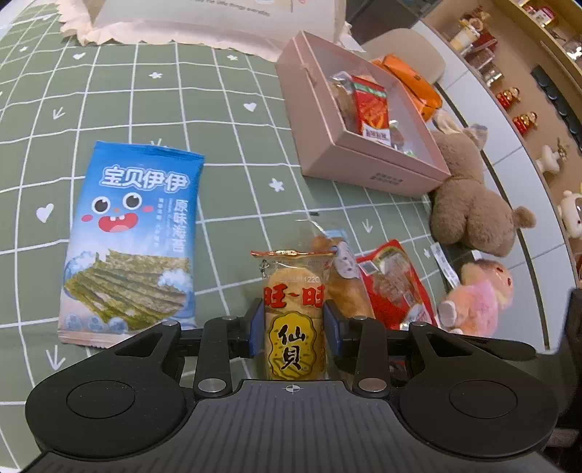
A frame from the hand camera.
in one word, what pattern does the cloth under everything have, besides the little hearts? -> checkered
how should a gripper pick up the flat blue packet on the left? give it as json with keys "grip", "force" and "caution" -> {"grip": "pinch a sealed edge of the packet", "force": "light", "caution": "don't squeeze the middle, the contents could get crushed"}
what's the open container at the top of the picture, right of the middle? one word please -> box
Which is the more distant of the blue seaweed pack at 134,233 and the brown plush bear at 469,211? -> the brown plush bear
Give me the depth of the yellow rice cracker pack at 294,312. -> approx. 5.4 inches
